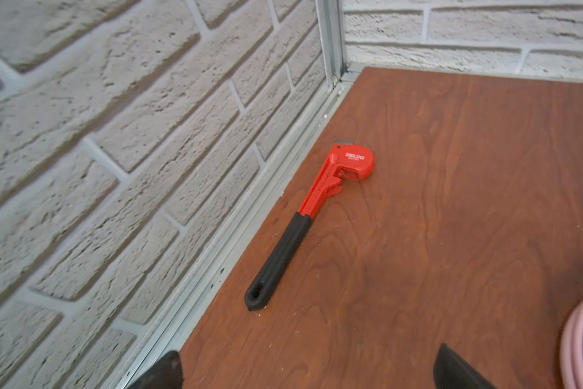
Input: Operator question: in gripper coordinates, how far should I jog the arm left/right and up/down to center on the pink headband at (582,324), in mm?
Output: 199 mm right and 61 mm down
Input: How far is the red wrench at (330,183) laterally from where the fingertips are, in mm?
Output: 28 mm right
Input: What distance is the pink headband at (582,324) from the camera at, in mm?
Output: 184 mm
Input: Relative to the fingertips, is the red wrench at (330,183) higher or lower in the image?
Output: higher
